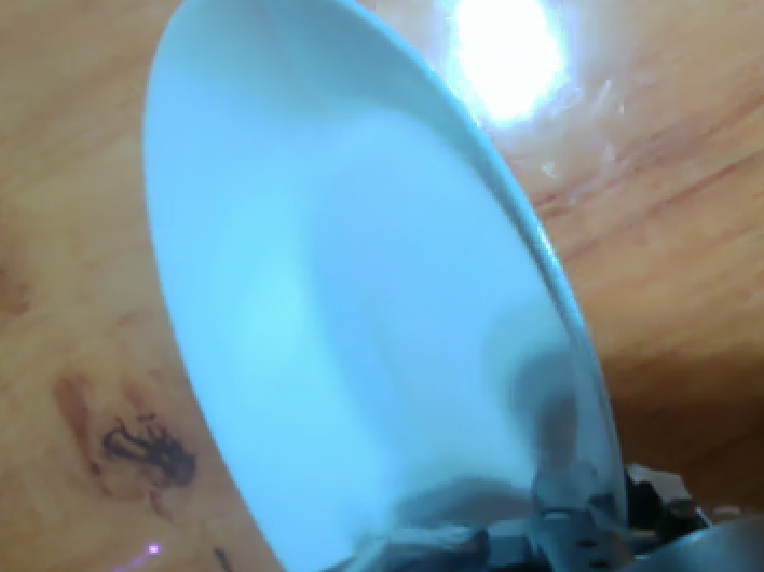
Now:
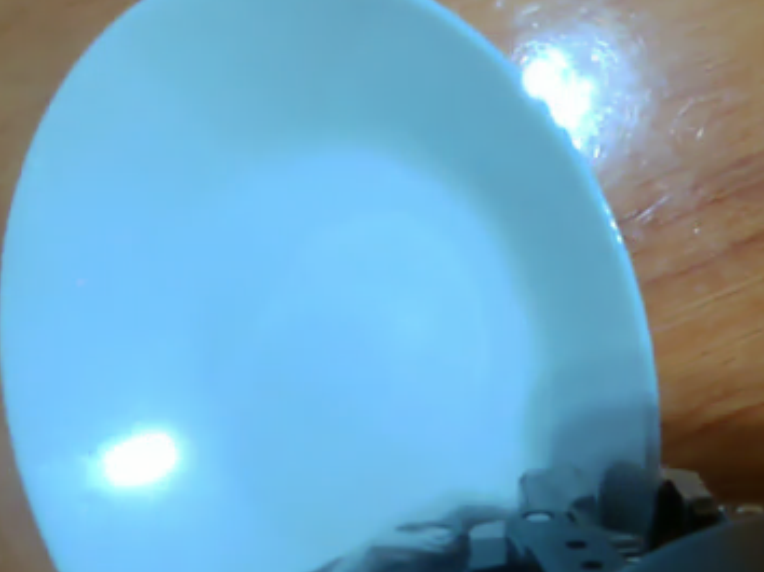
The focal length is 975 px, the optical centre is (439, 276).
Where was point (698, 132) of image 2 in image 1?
[618, 111]
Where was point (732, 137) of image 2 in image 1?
[648, 112]
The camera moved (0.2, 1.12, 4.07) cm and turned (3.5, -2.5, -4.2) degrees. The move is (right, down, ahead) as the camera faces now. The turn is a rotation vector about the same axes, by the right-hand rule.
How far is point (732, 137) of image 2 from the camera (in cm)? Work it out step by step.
Match in image 1: (648, 112)
Lens distortion: small
Corrected for the turn = (648, 112) rotated by (-3.5, 2.5, 4.2) degrees = (700, 189)
Parallax in y = 189 - 137 = 52 px
Pixels from centre = 189 - 276 = -87 px
Depth = (focal length · move down - pixels from centre · move ahead) / parallax = (975 · 1.12 - (-87) · 4.07) / 52 = (1092 - (-354.09)) / 52 = 1446.09 / 52 = 27.8 cm
